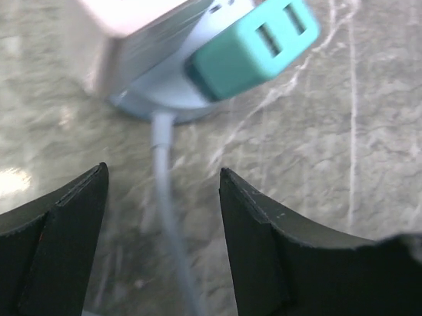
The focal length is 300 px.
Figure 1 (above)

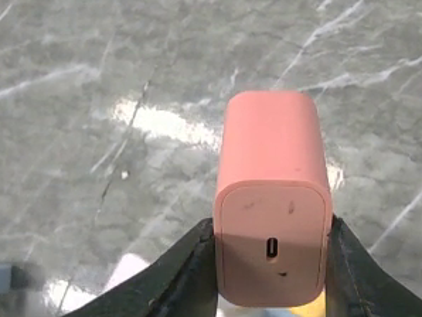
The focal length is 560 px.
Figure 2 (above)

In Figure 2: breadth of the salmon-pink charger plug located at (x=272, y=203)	0.026 m.
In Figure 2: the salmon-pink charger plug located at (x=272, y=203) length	0.059 m.
